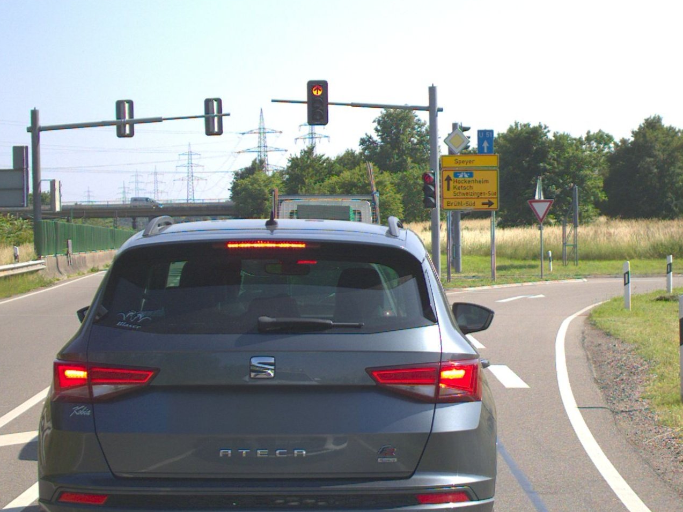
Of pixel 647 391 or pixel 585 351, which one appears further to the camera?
pixel 585 351

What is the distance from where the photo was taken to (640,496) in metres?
11.1

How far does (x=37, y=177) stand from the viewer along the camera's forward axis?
61384mm

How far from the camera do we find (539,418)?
619 inches

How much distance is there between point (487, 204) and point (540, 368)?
34122mm

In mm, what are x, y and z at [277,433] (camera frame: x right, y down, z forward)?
(-233, 642, 6662)

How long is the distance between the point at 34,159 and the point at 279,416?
55.7 m

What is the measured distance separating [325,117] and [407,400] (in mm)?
50818

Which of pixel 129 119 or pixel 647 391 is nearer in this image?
pixel 647 391

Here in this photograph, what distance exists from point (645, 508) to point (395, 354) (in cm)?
433

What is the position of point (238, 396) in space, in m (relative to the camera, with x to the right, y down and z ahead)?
(-0.37, 0.50, 6.66)

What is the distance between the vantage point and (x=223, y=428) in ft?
21.9

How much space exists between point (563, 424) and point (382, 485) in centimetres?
893

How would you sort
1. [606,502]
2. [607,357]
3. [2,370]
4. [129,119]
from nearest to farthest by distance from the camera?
1. [606,502]
2. [2,370]
3. [607,357]
4. [129,119]

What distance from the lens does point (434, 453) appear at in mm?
6636

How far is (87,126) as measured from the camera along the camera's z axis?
224ft

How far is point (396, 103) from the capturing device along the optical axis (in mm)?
57712

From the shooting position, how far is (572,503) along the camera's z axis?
10.8 metres

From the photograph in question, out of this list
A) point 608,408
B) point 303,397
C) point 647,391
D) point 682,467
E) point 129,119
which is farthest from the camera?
point 129,119

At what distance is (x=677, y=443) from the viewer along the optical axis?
1434 cm

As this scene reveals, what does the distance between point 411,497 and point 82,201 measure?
2471 inches

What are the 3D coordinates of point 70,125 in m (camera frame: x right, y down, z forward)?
(-9.97, -4.77, 68.02)
